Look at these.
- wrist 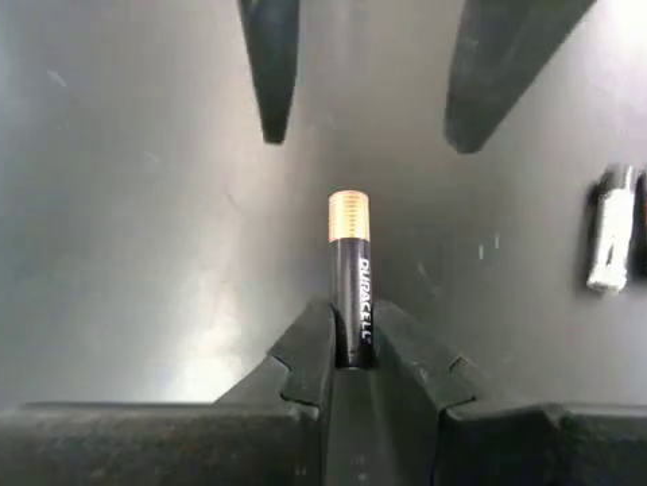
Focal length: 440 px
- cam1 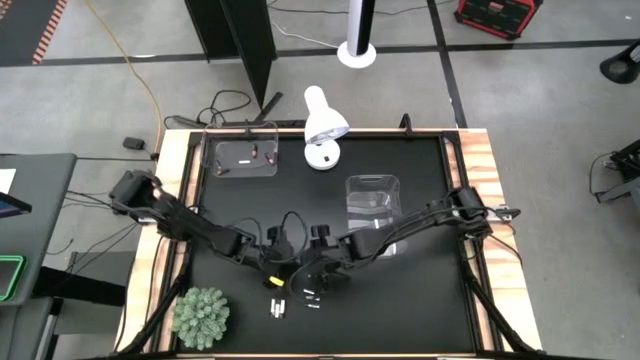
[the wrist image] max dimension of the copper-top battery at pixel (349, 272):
1.7 in
